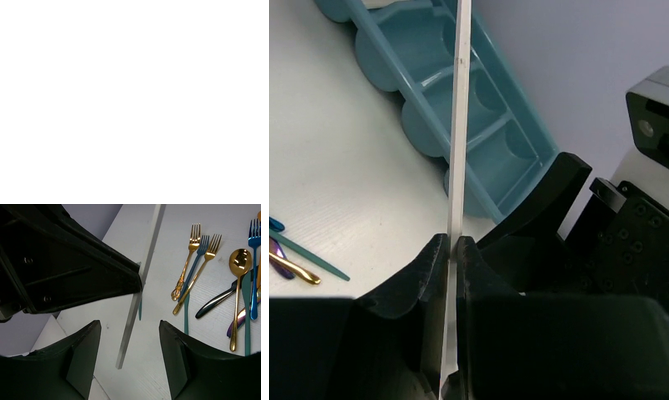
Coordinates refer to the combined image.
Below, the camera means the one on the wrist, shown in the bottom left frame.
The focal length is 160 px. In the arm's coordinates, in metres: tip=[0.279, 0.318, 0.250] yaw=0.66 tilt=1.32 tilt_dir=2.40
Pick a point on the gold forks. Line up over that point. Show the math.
Gold forks: pixel (191, 249)
Spot straight below the gripper: (197, 349)
Gap right in the picture ≈ 0.029 m (as if seen from straight overhead; perspective puts the point's pixel left of the landing spot)
Gap up in the picture ≈ 0.248 m
Picture right, in the arm's axes = (cos(yaw), sin(yaw)) = (cos(0.66), sin(0.66)) = (0.790, 0.613)
Picture up, in the arm's axes = (-sin(yaw), cos(yaw)) = (-0.613, 0.790)
Move = gap right × picture right + gap up × picture up = 0.029 × (0.790, 0.613) + 0.248 × (-0.613, 0.790) = (-0.129, 0.214) m
Goal = tip + move = (0.279, 0.318) + (-0.129, 0.214) = (0.150, 0.532) m
Length of the move = √((-0.129)² + 0.214²) = 0.250 m
Already lined up (within 0.02 m)? 0.250 ≥ 0.02, so no
